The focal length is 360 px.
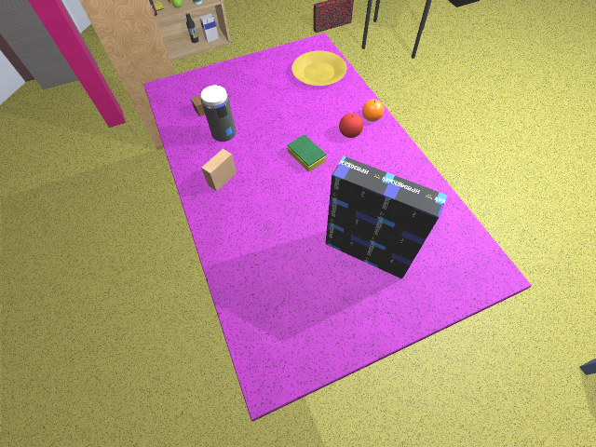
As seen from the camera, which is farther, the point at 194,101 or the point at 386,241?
the point at 194,101

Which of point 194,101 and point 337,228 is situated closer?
point 337,228

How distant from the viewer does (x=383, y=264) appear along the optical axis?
848mm

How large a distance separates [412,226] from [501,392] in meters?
1.271

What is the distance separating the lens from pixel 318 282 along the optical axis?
2.818ft

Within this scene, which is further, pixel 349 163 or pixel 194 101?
pixel 194 101

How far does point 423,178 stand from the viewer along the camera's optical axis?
1.012 metres

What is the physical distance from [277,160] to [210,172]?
0.211 meters

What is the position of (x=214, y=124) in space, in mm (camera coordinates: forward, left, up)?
(1034, 240, 286)

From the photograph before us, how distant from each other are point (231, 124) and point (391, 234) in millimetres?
599

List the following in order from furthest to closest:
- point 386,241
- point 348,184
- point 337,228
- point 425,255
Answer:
point 425,255 → point 337,228 → point 386,241 → point 348,184

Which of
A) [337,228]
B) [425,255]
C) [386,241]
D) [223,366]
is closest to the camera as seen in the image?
[386,241]

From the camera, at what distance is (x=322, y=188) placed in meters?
1.002

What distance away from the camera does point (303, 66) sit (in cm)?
126.8

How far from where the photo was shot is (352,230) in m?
0.793

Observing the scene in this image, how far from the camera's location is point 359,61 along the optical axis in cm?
267.2

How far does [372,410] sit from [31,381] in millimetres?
1486

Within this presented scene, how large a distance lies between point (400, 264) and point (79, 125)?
243.6 cm

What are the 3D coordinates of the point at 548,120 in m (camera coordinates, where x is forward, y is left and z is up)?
(2.319, -1.616, 0.665)

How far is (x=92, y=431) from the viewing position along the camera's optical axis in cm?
147.4

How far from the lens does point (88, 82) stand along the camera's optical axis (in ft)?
6.848

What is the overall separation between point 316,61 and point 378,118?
36.3 centimetres

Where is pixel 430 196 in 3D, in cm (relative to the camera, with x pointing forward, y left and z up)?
(64.1, -23.7, 4.9)
